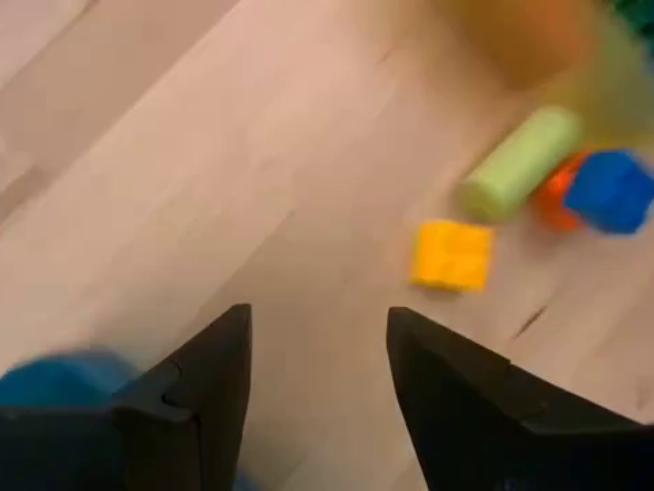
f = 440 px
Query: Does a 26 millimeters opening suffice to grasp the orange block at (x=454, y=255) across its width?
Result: no
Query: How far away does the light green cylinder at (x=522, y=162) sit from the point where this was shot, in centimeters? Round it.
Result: 22 centimeters
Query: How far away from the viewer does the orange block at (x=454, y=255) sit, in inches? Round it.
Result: 9 inches
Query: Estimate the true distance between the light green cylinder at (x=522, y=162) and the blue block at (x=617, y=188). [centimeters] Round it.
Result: 4 centimeters
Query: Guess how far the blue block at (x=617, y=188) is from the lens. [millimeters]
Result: 211 millimeters
